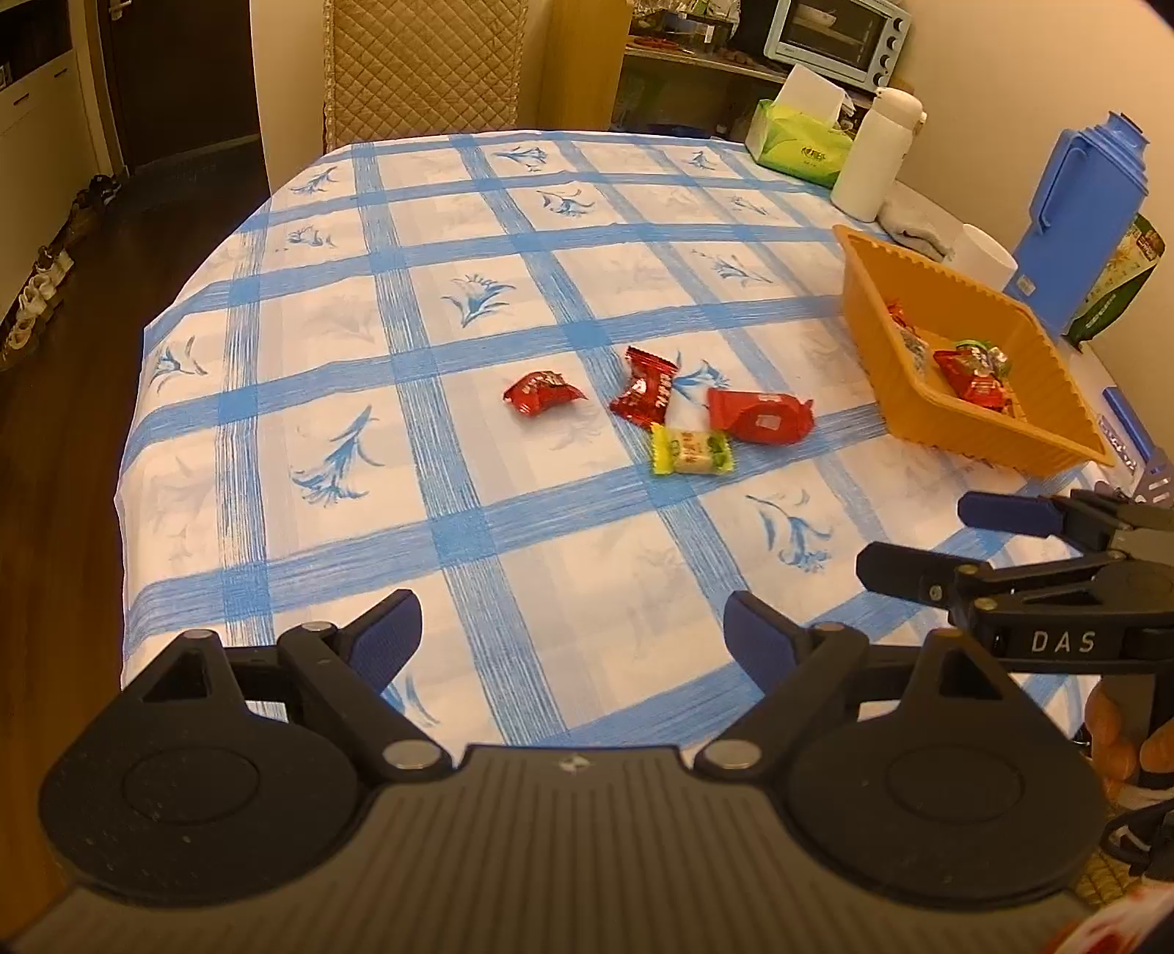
If this photo were rotated 180 degrees, would the orange basket located at (932, 423) end up left of centre?
yes

Answer false or true: the small red candy located at (544, 391) is to the right of the larger red packet located at (761, 417).
false

Would the test x > width / 2 evaluate to true for the orange basket located at (932, 423)?
yes

